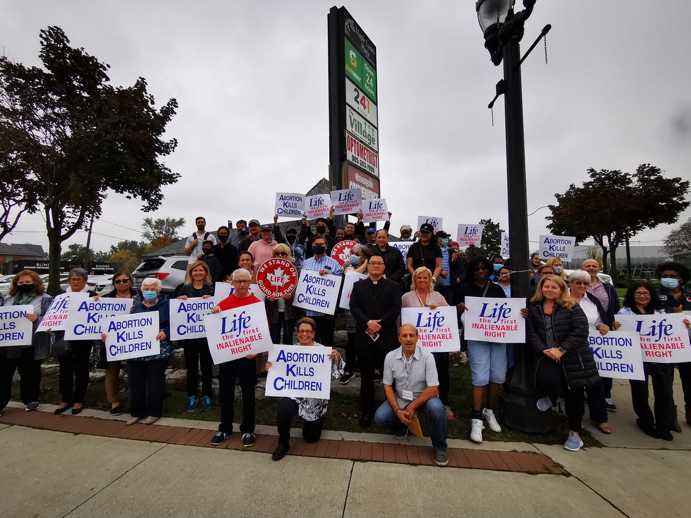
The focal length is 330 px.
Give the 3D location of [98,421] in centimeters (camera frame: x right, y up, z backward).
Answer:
(-334, -219, -448)

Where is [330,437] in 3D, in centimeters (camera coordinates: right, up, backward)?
(-19, -211, -398)

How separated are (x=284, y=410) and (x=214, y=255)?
351 centimetres

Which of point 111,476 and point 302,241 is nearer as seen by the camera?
point 111,476

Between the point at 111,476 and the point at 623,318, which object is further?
the point at 623,318

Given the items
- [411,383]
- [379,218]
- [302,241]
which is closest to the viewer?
[411,383]

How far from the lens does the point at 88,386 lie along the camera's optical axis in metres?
5.67

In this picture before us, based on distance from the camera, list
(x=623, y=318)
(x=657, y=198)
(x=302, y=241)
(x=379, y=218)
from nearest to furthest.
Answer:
1. (x=623, y=318)
2. (x=302, y=241)
3. (x=379, y=218)
4. (x=657, y=198)

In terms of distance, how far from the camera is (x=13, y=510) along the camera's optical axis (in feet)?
9.23

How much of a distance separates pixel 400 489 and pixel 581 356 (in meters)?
2.52

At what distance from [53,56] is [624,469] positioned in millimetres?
24232

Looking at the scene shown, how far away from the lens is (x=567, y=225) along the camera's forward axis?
97.0ft

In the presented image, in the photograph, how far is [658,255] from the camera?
54.7 meters

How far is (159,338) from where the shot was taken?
4312 millimetres

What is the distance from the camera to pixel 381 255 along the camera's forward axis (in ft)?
18.8

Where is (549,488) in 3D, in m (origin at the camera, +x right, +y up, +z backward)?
(1.86, -2.09, -3.11)

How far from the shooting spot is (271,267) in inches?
195

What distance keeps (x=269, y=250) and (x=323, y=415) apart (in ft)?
9.98

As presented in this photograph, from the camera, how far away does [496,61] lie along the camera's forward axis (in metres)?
4.53

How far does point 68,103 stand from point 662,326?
22.9m

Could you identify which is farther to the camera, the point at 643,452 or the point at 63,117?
the point at 63,117

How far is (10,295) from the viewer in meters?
4.79

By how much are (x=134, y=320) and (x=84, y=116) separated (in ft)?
58.1
